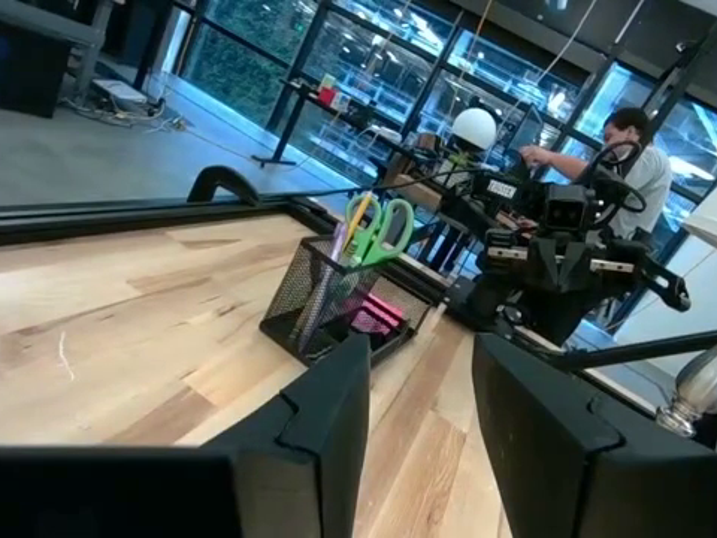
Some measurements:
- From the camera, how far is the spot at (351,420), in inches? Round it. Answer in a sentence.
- Along the camera's viewing axis, the spot at (351,420) is 3 in out.
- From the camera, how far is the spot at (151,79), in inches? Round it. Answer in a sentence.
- Along the camera's viewing axis, the spot at (151,79) is 172 in out.
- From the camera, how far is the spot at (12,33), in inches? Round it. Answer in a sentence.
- Along the camera's viewing axis, the spot at (12,33) is 108 in out.
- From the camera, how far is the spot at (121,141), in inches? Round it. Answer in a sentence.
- Along the camera's viewing axis, the spot at (121,141) is 134 in out.
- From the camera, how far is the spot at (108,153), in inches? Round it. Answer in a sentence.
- Along the camera's viewing axis, the spot at (108,153) is 122 in out.
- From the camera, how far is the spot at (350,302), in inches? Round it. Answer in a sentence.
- Along the camera's viewing axis, the spot at (350,302) is 20 in out.
